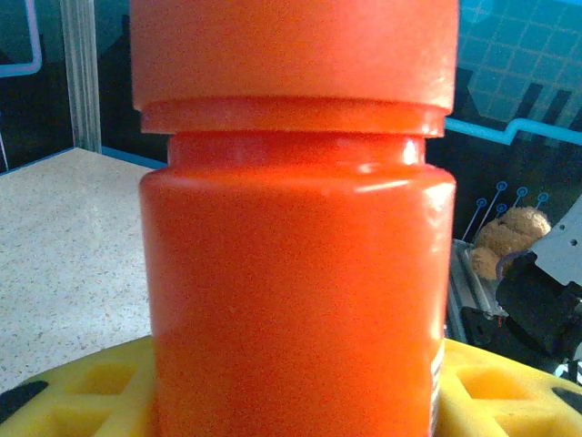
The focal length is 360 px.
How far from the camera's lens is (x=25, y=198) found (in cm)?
52.2

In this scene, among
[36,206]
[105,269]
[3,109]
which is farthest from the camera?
[3,109]

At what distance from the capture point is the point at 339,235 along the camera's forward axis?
1.70 inches

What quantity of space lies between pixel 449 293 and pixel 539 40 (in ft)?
1.304

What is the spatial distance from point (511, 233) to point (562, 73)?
0.827 ft

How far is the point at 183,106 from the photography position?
1.83 inches

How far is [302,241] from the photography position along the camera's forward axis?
0.043 m

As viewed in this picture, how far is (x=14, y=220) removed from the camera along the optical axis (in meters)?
0.474

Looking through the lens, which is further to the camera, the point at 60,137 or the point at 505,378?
the point at 60,137

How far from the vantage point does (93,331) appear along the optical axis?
0.351 m

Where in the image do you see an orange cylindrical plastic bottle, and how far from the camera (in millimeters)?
(296, 291), 44 millimeters

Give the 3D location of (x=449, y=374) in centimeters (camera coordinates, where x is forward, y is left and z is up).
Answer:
(6.1, -2.8, -2.7)

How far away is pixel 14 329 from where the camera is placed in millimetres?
336

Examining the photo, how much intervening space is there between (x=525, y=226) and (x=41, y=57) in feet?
2.779

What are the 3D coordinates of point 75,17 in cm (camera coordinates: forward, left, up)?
(62.3, 38.3, 35.6)

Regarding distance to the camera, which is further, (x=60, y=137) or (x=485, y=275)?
(x=60, y=137)

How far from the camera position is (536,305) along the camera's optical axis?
0.334 metres

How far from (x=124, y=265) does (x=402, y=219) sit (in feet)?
1.506
